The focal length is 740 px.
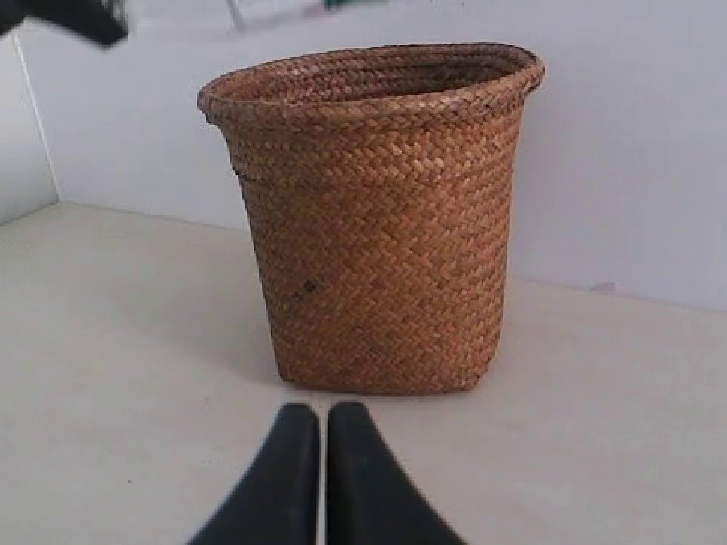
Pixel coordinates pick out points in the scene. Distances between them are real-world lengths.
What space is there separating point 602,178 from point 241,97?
0.33m

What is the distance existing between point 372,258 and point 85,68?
65.6 cm

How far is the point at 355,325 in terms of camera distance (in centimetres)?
55.1

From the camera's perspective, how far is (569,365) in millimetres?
614

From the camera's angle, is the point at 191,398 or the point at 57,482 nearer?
the point at 57,482

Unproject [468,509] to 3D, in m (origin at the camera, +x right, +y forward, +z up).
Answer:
(0.066, 0.474, -0.148)

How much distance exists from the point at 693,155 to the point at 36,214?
0.89 meters

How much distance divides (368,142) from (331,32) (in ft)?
1.09

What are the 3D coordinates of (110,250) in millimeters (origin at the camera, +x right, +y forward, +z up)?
(-321, 931, 28)

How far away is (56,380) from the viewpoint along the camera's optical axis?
2.152 ft

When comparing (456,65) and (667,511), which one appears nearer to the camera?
(667,511)

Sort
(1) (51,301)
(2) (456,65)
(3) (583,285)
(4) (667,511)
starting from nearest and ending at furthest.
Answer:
1. (4) (667,511)
2. (2) (456,65)
3. (3) (583,285)
4. (1) (51,301)

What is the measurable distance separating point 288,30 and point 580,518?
0.56 meters

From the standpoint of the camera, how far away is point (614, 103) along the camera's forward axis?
638 millimetres

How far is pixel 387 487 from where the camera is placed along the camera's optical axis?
0.09 metres

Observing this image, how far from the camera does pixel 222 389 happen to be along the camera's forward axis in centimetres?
62.0

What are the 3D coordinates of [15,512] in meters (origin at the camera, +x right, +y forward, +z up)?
(-0.236, 0.502, -0.163)

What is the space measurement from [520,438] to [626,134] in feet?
0.93

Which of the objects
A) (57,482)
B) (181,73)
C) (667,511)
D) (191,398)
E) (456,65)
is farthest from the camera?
(181,73)

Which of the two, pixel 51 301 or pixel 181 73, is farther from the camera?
pixel 181 73

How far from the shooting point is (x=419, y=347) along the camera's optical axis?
21.88 inches

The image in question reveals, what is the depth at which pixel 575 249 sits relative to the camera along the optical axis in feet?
2.34

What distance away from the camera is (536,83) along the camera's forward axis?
518mm
